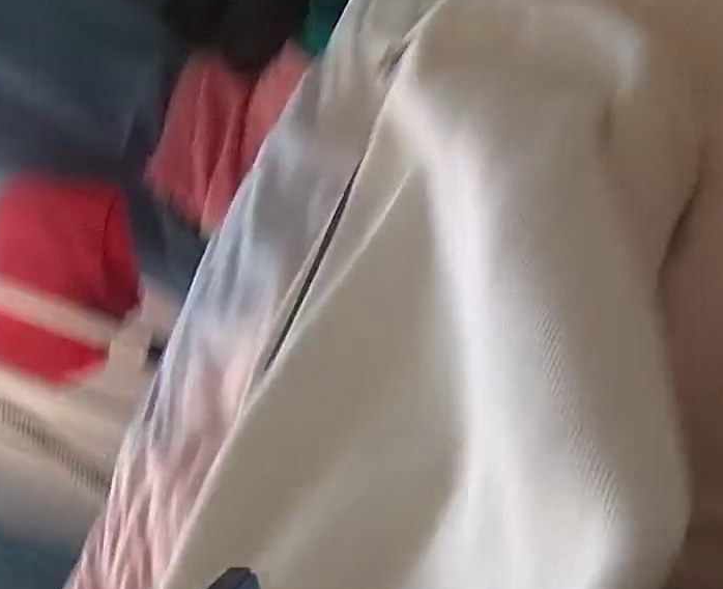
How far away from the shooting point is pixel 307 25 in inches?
41.64

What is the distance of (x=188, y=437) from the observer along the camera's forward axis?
409 mm

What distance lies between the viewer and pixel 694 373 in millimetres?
152

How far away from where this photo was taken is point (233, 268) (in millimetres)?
426

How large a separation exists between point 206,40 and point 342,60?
92.7 centimetres

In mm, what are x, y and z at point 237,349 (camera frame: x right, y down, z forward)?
(-63, 27, 390)

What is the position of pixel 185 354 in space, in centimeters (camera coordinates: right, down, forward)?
(-10.4, 3.3, 44.9)

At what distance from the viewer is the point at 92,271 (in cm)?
117.8

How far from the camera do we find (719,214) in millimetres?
160

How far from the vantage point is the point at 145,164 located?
1.31 meters

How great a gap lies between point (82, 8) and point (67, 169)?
30.2 cm

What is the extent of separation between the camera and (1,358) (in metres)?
1.17

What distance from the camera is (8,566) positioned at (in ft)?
5.11

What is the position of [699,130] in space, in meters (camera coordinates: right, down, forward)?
(0.080, -0.042, 0.171)
